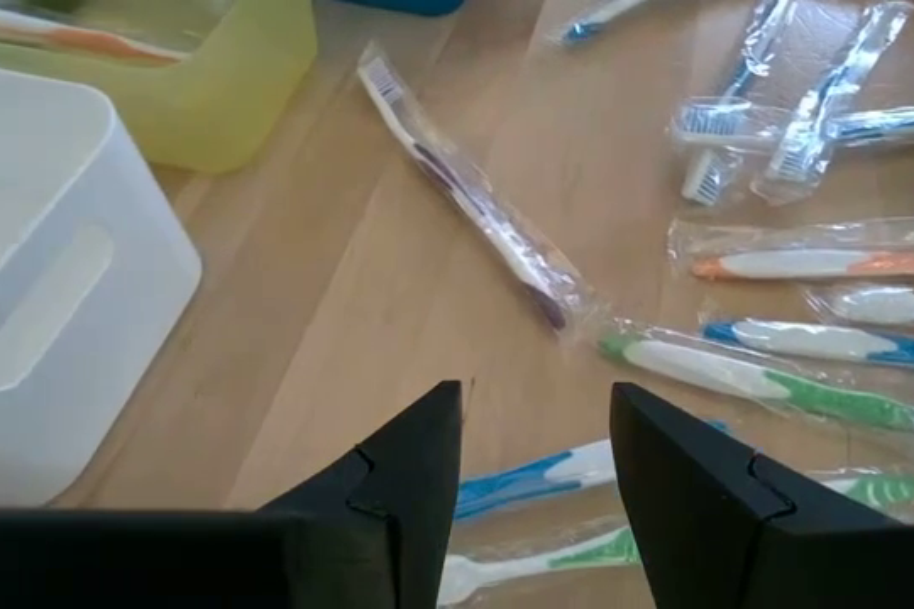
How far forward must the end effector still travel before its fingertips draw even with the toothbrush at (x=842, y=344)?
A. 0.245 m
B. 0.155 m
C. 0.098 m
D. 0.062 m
C. 0.098 m
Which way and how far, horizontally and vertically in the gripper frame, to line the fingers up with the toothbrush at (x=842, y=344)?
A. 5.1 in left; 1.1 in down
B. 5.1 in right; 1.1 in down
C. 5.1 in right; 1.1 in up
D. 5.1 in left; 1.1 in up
B. 5.1 in right; 1.1 in down
